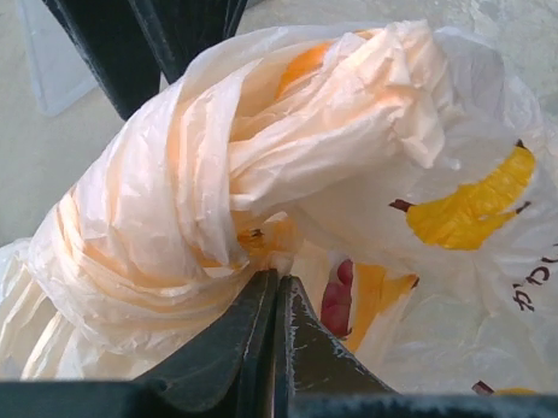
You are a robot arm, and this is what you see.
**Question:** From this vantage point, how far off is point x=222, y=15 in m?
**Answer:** 0.175 metres

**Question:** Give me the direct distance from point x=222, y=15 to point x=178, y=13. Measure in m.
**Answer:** 0.018 metres

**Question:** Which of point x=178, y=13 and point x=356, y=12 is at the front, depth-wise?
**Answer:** point x=178, y=13

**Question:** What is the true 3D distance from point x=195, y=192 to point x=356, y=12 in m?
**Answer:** 0.387 metres

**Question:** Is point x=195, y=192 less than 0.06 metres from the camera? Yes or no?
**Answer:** no

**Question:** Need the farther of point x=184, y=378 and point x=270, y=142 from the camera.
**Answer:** point x=270, y=142

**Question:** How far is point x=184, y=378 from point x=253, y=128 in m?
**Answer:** 0.052 metres

